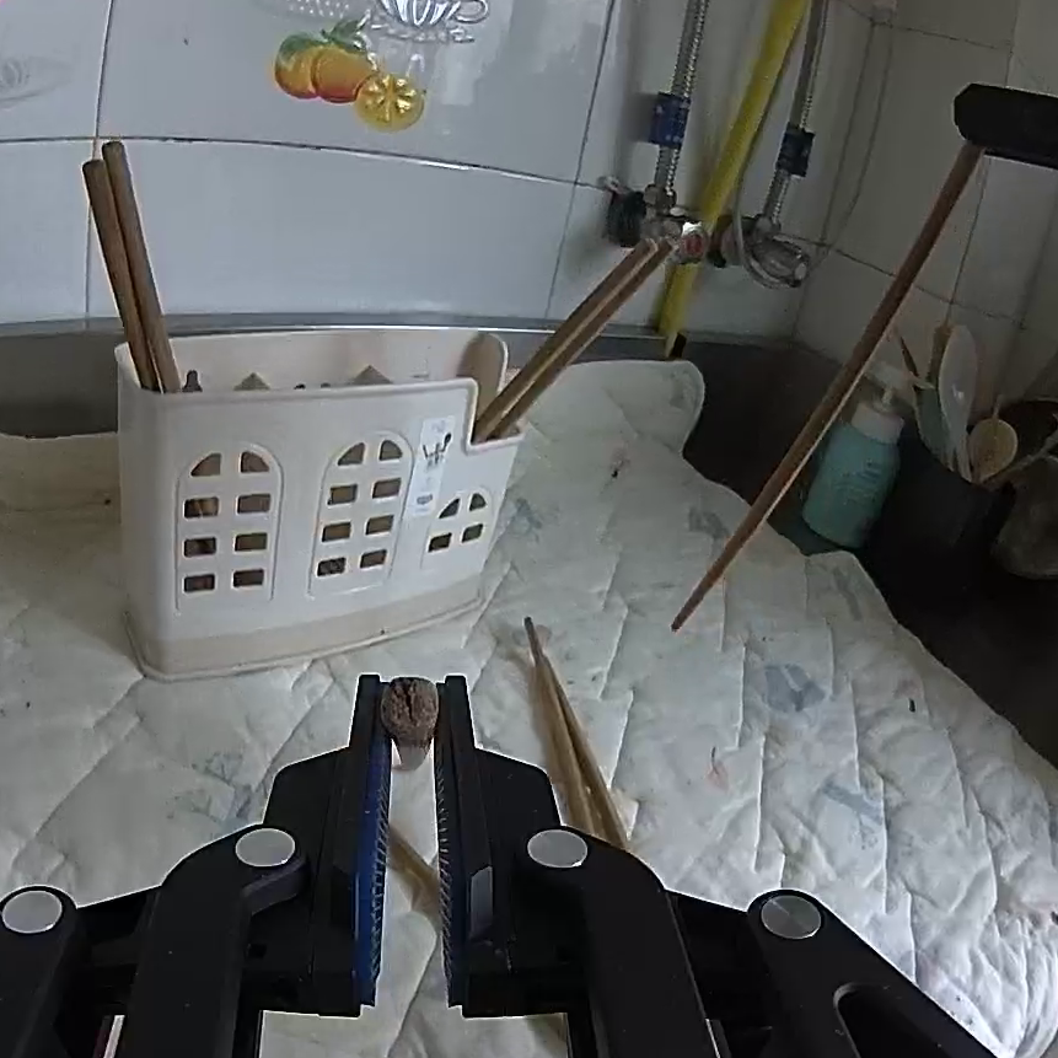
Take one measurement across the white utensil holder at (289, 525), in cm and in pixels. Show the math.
Physical size ≈ 15.5 cm
Edges: (310, 332), (331, 650)
Size in the image = sqrt((331 - 310)^2 + (650 - 332)^2) = 319 px
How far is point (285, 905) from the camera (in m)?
0.07
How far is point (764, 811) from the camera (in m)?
0.32
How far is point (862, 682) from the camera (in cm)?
40.7
